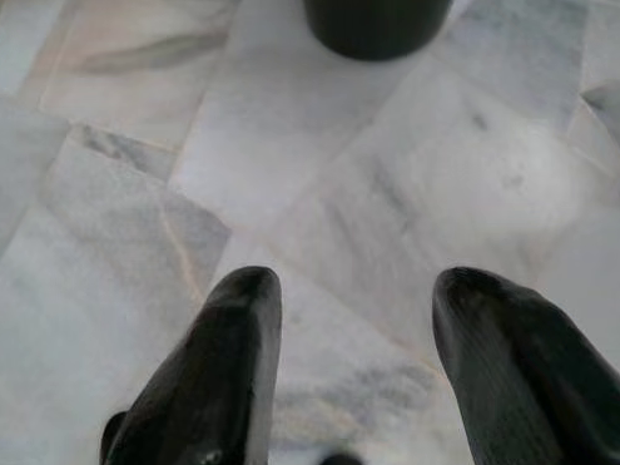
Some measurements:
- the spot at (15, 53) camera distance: 844mm
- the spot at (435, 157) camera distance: 731mm
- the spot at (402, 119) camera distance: 753mm
